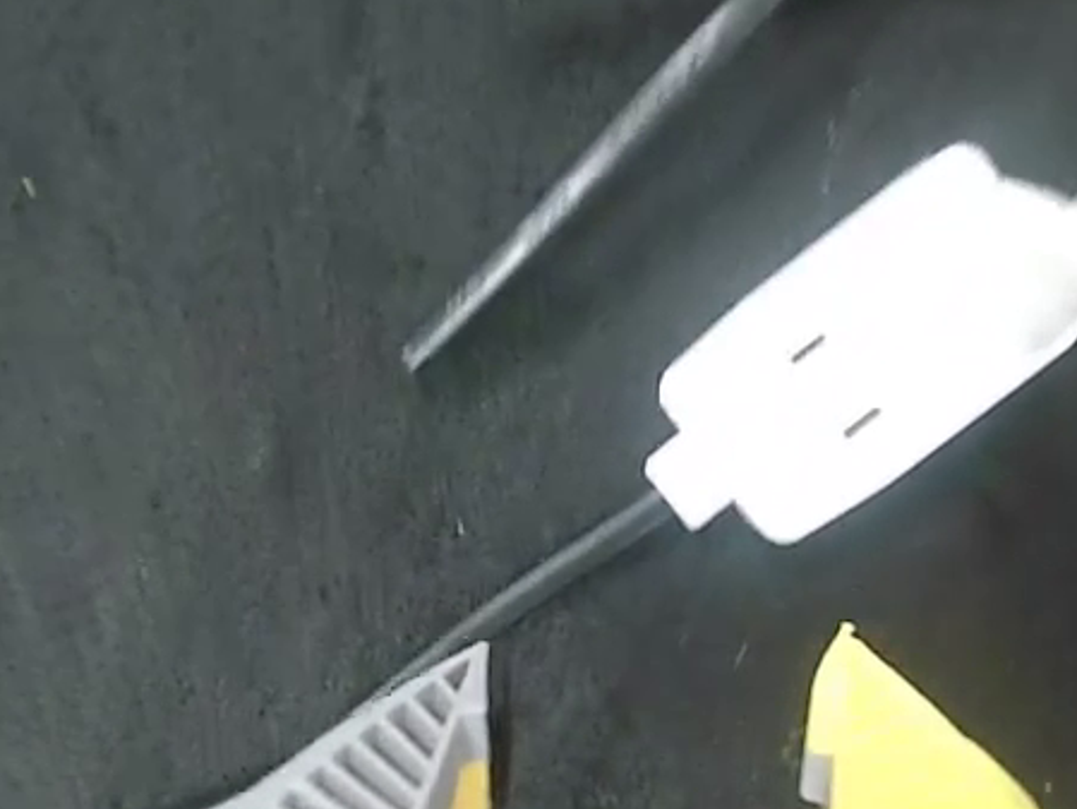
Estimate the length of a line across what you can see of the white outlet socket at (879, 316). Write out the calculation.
Real span ~ 3.0 cm
Endpoints: (820, 238), (964, 428)
Span in the image = sqrt((964 - 820)**2 + (428 - 238)**2) = 238 px
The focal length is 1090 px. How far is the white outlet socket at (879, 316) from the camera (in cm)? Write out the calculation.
Distance from the camera = focal length * real span / span in the image = 1090 * 3.0 / 238 = 13.7 cm
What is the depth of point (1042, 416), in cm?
16.0
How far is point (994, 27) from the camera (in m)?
0.151
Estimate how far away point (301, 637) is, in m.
0.161
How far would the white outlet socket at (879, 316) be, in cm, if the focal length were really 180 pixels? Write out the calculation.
Distance from the camera = focal length * real span / span in the image = 180 * 3.0 / 238 = 2.3 cm
